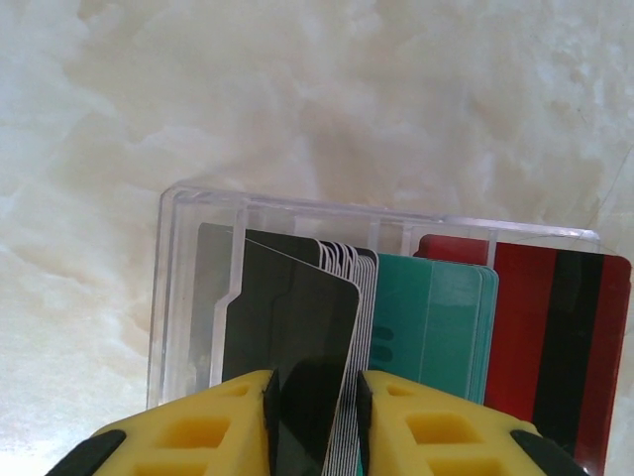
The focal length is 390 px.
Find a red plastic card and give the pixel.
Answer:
[521,318]

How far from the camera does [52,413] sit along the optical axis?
0.397ft

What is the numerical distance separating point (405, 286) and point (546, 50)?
0.504 ft

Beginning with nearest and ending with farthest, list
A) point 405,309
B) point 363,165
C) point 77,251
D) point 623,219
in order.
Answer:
point 405,309 → point 77,251 → point 363,165 → point 623,219

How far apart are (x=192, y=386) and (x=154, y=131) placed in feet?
0.286

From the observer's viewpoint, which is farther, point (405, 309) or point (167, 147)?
point (167, 147)

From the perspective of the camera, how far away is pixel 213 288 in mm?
135

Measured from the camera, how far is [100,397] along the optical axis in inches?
4.94

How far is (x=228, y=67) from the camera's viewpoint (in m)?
0.131

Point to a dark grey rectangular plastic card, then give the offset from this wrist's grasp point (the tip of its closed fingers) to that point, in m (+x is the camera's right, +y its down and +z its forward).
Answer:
(287, 318), offset (-0.008, -0.017, 0.000)

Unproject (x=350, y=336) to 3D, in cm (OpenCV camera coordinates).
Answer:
(0.7, 2.1, 8.7)

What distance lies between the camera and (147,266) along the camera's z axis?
127mm

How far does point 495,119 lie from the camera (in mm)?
173

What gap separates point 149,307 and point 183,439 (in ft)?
0.228

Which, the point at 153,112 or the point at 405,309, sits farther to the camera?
the point at 153,112

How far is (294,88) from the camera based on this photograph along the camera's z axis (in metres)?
0.140

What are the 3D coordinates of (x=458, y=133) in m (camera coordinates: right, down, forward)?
(0.060, -0.047, 0.166)

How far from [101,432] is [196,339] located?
0.235ft

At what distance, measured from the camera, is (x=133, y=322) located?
0.417ft

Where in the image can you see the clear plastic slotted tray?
(179, 258)
